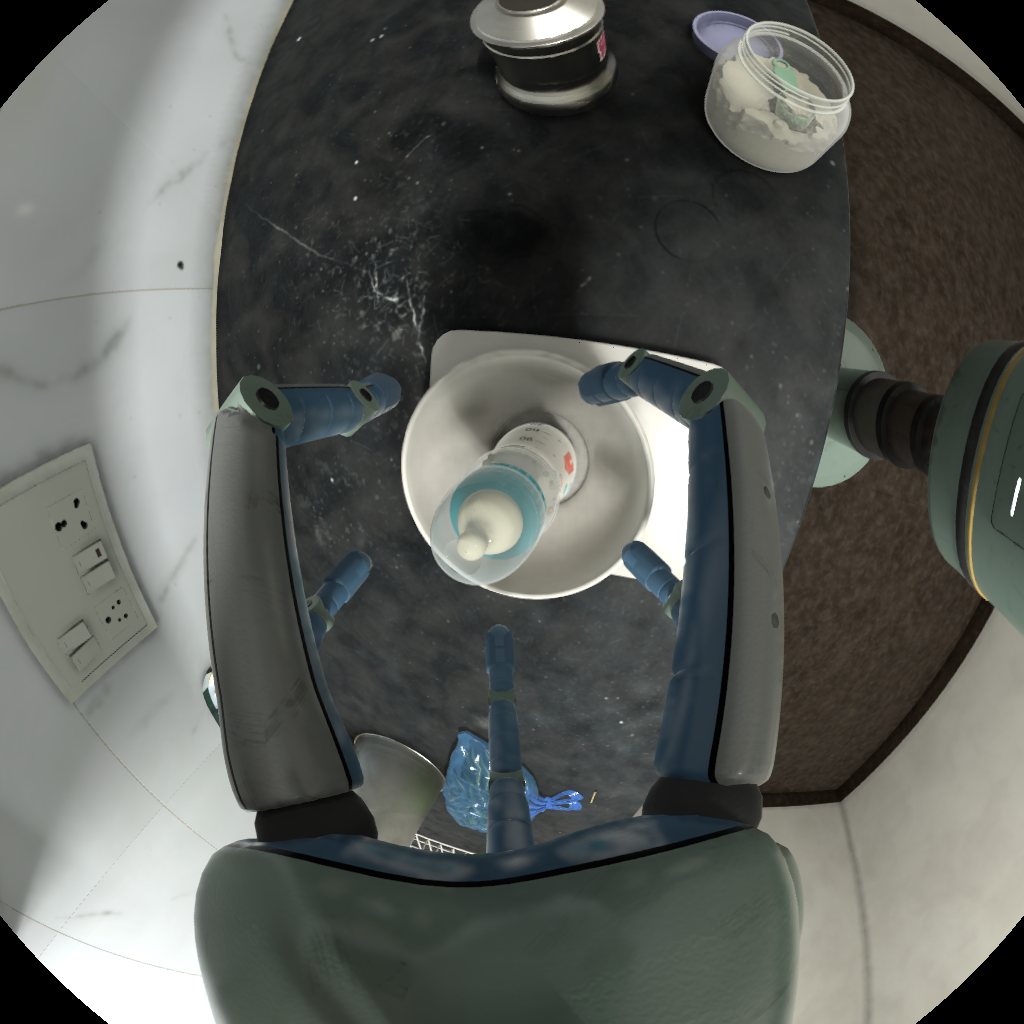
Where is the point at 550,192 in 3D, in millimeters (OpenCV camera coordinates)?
(28, -232, 218)

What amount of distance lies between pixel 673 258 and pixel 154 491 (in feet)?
1.76

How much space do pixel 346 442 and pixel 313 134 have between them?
1.100ft

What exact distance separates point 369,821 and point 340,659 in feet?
1.69

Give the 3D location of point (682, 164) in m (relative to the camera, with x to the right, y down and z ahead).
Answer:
(0.122, -0.249, 0.184)

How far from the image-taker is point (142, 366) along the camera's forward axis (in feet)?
0.84

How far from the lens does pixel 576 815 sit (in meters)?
0.49

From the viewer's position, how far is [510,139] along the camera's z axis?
20.5 centimetres

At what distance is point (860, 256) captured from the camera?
664mm

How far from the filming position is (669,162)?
186 millimetres

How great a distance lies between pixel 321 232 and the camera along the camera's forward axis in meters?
0.27

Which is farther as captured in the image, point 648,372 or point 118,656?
point 118,656

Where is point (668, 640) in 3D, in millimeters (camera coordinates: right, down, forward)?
(144, 118, 329)

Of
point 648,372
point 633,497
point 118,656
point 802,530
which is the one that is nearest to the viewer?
point 648,372

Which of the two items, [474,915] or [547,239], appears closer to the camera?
[474,915]

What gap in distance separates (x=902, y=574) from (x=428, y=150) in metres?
1.80

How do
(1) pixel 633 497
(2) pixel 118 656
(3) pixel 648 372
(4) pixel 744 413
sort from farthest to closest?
(2) pixel 118 656 > (1) pixel 633 497 > (3) pixel 648 372 > (4) pixel 744 413

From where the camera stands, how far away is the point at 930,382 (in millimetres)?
709

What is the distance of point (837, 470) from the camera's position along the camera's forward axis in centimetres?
71.5

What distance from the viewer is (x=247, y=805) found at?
0.03 meters

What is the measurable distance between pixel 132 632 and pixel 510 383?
1.548 feet

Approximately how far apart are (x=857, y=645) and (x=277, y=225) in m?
2.02
